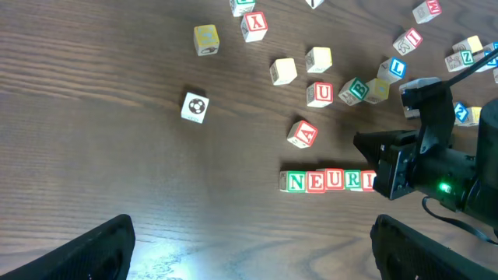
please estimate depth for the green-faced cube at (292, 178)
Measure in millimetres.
Somewhere near 358 mm.
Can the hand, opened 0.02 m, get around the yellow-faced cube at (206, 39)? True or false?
False
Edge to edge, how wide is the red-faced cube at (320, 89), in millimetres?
Best guess: 39 mm.
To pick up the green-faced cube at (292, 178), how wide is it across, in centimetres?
I'd estimate 4 cm.
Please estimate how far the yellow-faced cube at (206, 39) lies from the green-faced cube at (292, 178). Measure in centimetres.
I get 23 cm.
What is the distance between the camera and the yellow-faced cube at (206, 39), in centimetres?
Depth: 36 cm.
